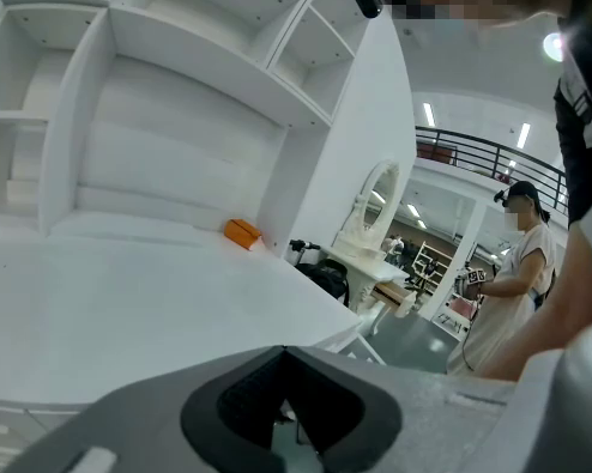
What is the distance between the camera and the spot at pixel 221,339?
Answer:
21.6 cm
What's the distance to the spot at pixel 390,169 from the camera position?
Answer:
140.3 cm
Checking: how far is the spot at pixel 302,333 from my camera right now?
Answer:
30.2 cm
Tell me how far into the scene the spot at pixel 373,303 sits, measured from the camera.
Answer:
112.6 cm
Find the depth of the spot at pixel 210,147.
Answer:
56.9 cm
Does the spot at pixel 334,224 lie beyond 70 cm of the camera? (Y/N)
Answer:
Y
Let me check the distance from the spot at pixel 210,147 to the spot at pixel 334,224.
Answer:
88.0 cm
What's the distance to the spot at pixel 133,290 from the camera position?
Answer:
21.3 cm
